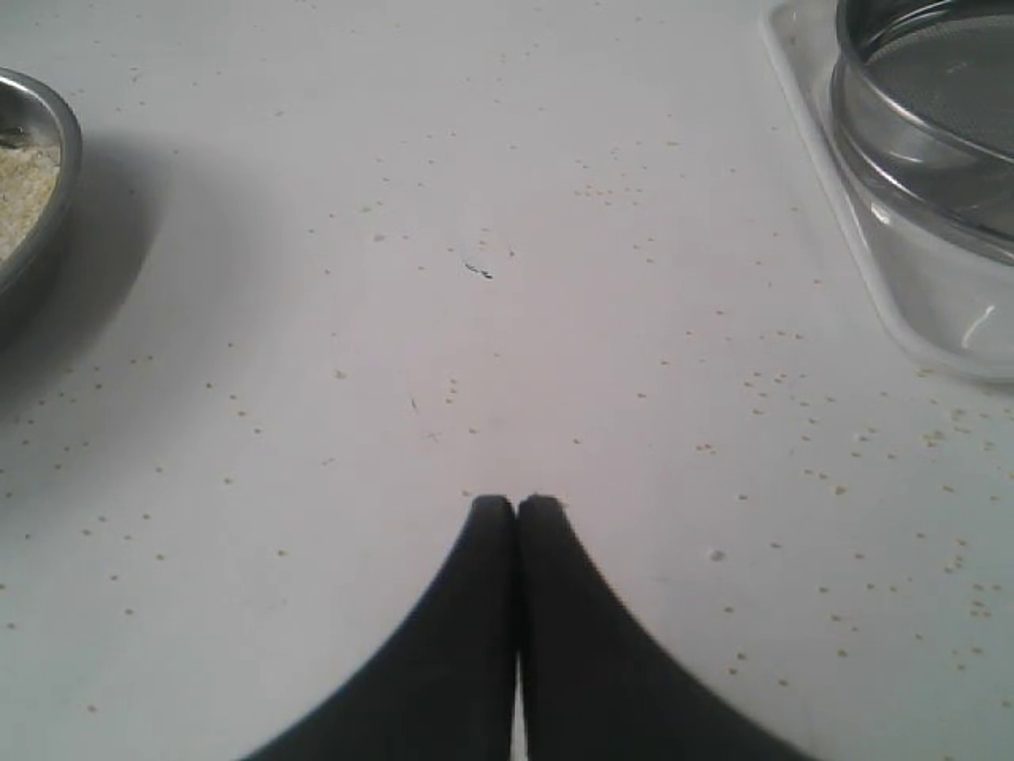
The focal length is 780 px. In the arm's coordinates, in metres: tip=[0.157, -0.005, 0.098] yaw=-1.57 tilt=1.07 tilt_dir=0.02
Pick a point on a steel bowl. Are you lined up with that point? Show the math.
Steel bowl: pixel (34, 110)
Spot straight below the gripper: (520, 752)
Error right in the image ~ -0.221 m
Error up in the image ~ 0.262 m
Image right, in the arm's axes = (cos(yaw), sin(yaw)) = (cos(-1.57), sin(-1.57)) = (0.001, -1.000)
Image up, in the arm's axes = (-sin(yaw), cos(yaw)) = (1.000, 0.001)
Move = error right * image right + error up * image up = -0.221 * (0.001, -1.000) + 0.262 * (1.000, 0.001) = (0.262, 0.221) m
Goal = tip + move = (0.157, -0.005) + (0.262, 0.221) = (0.419, 0.216) m
Distance to move = sqrt(0.262**2 + 0.221**2) = 0.343 m
Lined up (within 0.02 m)? 0.343 >= 0.02, so no
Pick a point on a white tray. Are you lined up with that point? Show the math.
White tray: pixel (941, 297)
Spot straight below the gripper: (520, 752)
Error right in the image ~ 0.161 m
Error up in the image ~ 0.156 m
Image right, in the arm's axes = (cos(yaw), sin(yaw)) = (cos(-1.57), sin(-1.57)) = (0.001, -1.000)
Image up, in the arm's axes = (-sin(yaw), cos(yaw)) = (1.000, 0.001)
Move = error right * image right + error up * image up = 0.161 * (0.001, -1.000) + 0.156 * (1.000, 0.001) = (0.156, -0.161) m
Goal = tip + move = (0.157, -0.005) + (0.156, -0.161) = (0.313, -0.166) m
Distance to move = sqrt(0.156**2 + (-0.161)**2) = 0.224 m
Lined up (within 0.02 m)? 0.224 >= 0.02, so no
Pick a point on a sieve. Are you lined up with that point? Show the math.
Sieve: pixel (924, 70)
Spot straight below the gripper: (520, 752)
Error right in the image ~ 0.200 m
Error up in the image ~ 0.301 m
Image right, in the arm's axes = (cos(yaw), sin(yaw)) = (cos(-1.57), sin(-1.57)) = (0.001, -1.000)
Image up, in the arm's axes = (-sin(yaw), cos(yaw)) = (1.000, 0.001)
Move = error right * image right + error up * image up = 0.200 * (0.001, -1.000) + 0.301 * (1.000, 0.001) = (0.301, -0.200) m
Goal = tip + move = (0.157, -0.005) + (0.301, -0.200) = (0.458, -0.205) m
Distance to move = sqrt(0.301**2 + (-0.200)**2) = 0.361 m
Lined up (within 0.02 m)? 0.361 >= 0.02, so no
